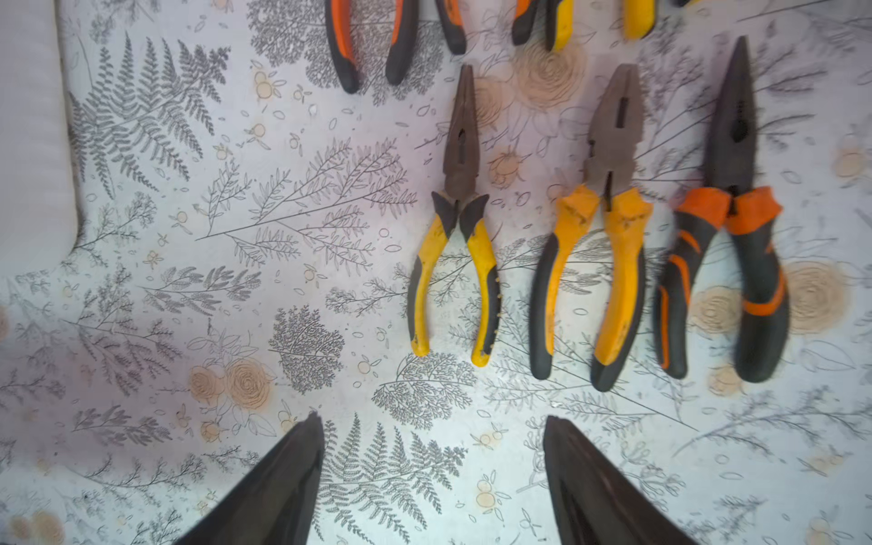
Prompt: To shift a digital zoom from framing the yellow-handled pliers at x=616, y=123 to framing the yellow-and-black pliers at x=458, y=205, which horizontal direction must the view pan in the image, left or right?
1: left
2: right
Response: 1: left

Prompt: Which way, leftward or rightward in the camera's view, must the yellow-handled pliers at x=616, y=123 be slid to knock into the yellow-and-black pliers at x=458, y=205?
1: rightward
2: leftward
Response: 2: leftward

Prompt: Suppose the photo is turned upside down. Does the yellow-handled pliers at x=616, y=123 end up nearer the top than the yellow-and-black pliers at x=458, y=205?
1: no
2: yes
Response: 1: no

